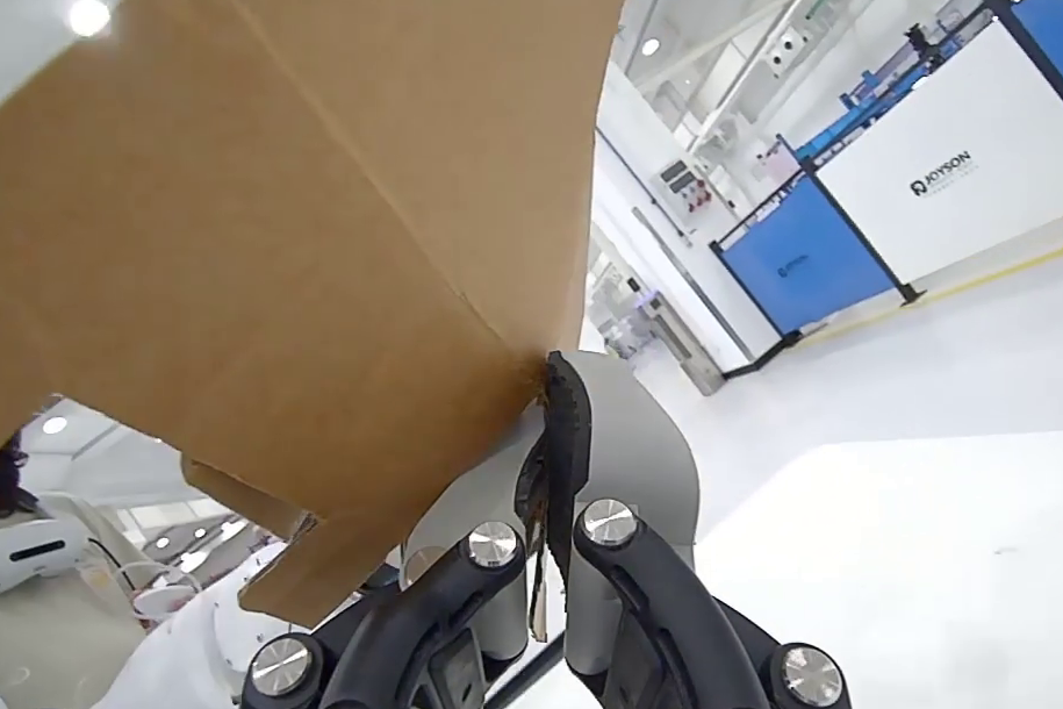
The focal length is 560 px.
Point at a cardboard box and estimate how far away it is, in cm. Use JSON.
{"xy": [287, 223], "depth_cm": 7.5}
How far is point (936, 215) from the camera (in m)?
2.855
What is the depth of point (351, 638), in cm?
7.8
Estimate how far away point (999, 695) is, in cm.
26.9
